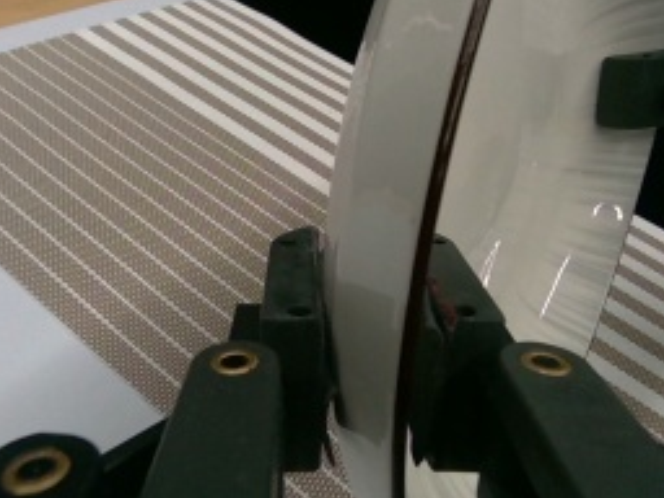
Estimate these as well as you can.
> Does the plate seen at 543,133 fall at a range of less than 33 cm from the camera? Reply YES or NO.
YES
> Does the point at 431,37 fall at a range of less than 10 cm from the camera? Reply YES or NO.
YES
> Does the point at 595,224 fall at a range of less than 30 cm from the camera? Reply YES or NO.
YES
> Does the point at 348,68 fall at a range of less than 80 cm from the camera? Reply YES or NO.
YES
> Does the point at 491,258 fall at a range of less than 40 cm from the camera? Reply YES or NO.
YES
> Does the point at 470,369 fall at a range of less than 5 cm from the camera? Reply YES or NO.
NO
